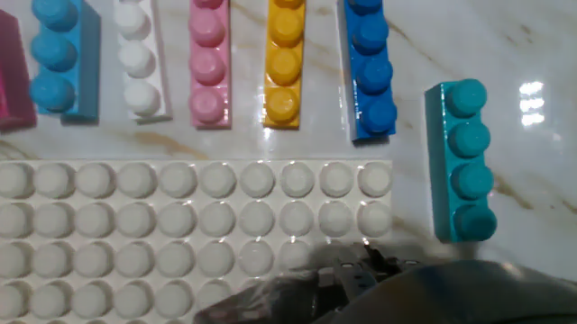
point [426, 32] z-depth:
24.1 cm.
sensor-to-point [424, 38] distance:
24.1 cm.
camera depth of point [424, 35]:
24.1 cm.
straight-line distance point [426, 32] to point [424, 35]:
0.2 cm.
